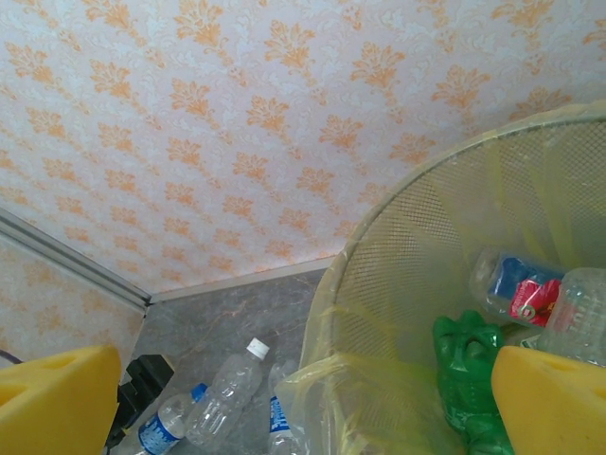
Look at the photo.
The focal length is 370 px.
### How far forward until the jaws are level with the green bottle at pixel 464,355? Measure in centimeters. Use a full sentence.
Moving straight along its axis, the tool tip reaches the level of the green bottle at pixel 464,355 after 16.8cm.

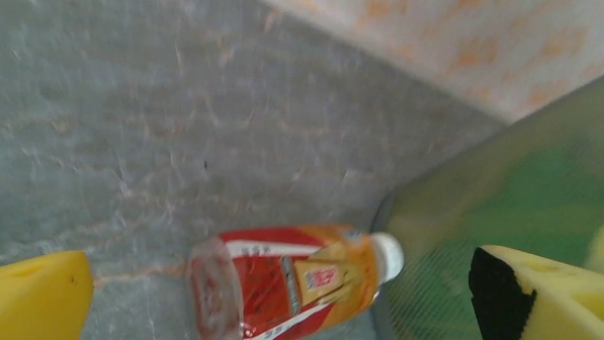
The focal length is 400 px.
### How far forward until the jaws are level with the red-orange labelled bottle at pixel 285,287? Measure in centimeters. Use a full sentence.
Moving straight along its axis, the tool tip reaches the level of the red-orange labelled bottle at pixel 285,287 after 6.8cm.

